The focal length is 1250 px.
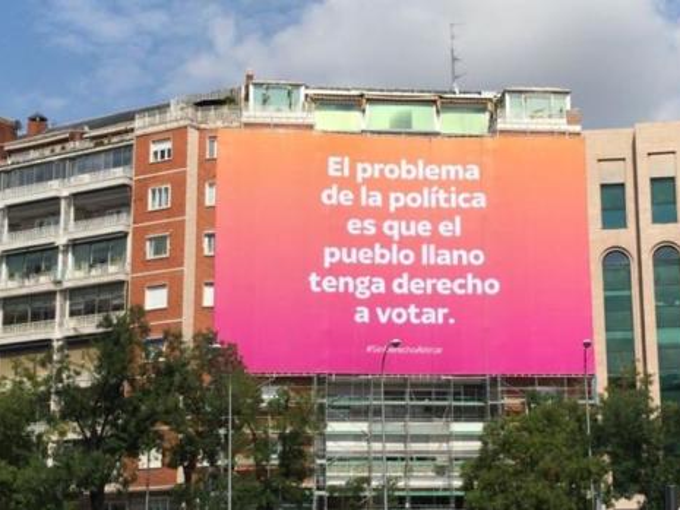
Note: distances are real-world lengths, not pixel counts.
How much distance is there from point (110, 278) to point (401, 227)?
18.5 meters

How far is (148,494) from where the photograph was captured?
7001cm

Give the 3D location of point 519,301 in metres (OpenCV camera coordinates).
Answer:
(10.38, 2.70, 72.01)

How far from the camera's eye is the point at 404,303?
2849 inches

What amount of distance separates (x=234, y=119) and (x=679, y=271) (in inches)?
1126

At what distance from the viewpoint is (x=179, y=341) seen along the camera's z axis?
201 ft

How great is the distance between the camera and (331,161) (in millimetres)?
73994

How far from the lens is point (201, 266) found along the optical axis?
7443cm

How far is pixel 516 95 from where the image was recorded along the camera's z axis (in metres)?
77.7

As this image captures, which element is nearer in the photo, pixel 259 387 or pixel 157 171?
pixel 259 387

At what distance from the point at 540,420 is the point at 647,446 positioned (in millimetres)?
5384

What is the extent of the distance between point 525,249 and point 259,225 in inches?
612

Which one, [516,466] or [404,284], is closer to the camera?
[516,466]

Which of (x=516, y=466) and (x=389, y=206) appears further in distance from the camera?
(x=389, y=206)

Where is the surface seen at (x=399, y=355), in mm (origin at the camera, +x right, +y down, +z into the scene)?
(3422, 5760, 71426)

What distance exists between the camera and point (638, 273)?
240 feet

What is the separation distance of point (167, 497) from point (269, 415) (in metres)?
12.5

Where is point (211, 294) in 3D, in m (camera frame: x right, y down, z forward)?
(-7.52, 2.31, 73.54)

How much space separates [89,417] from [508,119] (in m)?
32.2

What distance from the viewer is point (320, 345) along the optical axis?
71261 millimetres

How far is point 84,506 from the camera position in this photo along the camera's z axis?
239 feet
